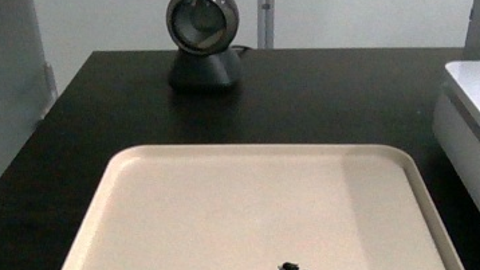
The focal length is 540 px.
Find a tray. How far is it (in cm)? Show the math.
Location: (192, 227)
Opposite edges: (81, 227), (443, 227)
Span in pixels = 443 - 81 = 362 px
Actual span ~ 30.4 cm
Distance from the camera = focal length * actual span / span in pixels = 540 * 30.4 / 362 = 45.3 cm
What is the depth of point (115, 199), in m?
0.510
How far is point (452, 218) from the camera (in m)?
0.472
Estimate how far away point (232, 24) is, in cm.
67.9
